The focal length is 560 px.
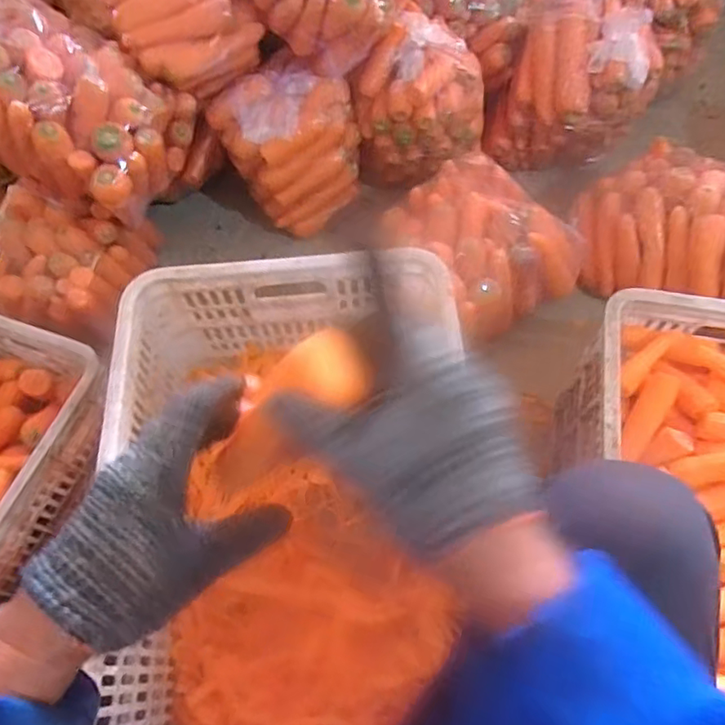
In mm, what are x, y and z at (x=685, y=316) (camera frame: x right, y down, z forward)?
(422, -60, 735)

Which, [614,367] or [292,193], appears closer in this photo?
[614,367]

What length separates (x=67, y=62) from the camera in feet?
2.723

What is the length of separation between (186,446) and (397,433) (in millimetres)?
118

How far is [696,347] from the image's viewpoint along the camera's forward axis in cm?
71.5

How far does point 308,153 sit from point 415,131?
199 mm

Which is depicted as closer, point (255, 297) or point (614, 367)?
point (614, 367)

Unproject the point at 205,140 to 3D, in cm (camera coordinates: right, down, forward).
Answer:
(-30.7, -43.5, 110.0)

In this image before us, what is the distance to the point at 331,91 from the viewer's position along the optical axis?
37.99 inches

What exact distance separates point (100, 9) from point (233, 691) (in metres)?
1.058

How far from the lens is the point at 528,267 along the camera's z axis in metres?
0.898

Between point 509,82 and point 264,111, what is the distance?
1.665 ft

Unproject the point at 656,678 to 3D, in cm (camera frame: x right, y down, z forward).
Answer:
(12.4, 13.3, 23.6)

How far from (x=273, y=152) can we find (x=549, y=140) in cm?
57.7

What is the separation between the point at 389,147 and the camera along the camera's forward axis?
1.059m

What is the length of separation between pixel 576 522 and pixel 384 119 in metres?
0.843

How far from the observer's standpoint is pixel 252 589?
0.770m

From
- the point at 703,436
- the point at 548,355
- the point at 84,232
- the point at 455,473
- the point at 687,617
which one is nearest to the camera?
the point at 455,473

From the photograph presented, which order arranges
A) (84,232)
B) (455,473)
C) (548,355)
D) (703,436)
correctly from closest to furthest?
(455,473) < (703,436) < (84,232) < (548,355)

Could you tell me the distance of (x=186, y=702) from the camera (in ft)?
2.322

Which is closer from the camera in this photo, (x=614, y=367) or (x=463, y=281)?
(x=614, y=367)

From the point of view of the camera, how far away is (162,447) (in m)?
0.290

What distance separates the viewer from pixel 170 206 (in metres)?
1.235
